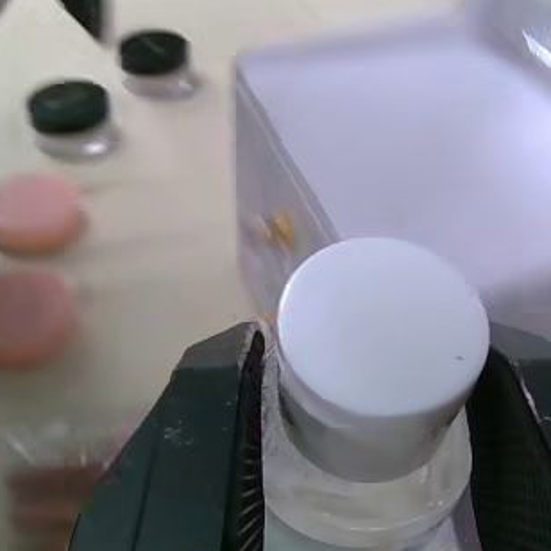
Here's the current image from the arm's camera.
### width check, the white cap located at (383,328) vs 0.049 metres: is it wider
no

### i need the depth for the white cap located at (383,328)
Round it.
8 centimetres

